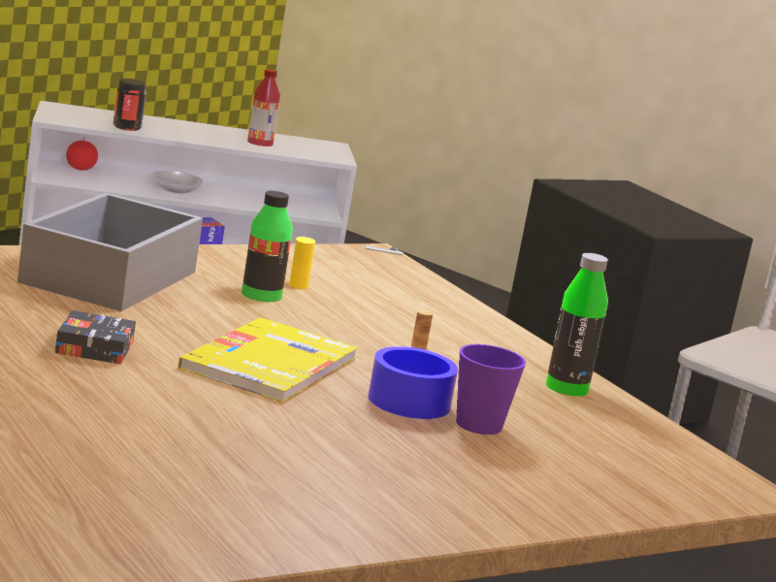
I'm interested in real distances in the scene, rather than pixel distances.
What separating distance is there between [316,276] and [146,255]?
0.999ft

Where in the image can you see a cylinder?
(302, 263)

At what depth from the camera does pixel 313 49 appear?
19.793 feet

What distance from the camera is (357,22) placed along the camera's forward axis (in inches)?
232.06

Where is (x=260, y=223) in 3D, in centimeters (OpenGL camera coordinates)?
(-15.9, 8.4, -209.7)

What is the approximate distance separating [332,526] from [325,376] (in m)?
0.383

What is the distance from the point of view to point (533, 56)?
5470 mm

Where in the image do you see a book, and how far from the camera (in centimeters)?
(269,359), 188.7 centimeters

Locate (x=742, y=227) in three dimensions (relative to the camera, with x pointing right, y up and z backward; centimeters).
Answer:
(107.6, 19.3, -509.6)

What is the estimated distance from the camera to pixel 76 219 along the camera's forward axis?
212.2 centimetres

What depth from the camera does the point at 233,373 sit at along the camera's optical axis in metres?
1.825

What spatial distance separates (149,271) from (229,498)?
1.808ft

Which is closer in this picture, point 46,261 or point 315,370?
point 315,370

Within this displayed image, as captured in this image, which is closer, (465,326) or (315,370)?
(315,370)

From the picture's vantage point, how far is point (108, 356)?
6.005 feet

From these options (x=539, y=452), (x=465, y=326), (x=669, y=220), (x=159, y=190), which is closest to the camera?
(x=539, y=452)

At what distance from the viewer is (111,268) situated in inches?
78.18

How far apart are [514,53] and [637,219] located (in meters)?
1.138

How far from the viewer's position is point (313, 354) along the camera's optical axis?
1927 mm
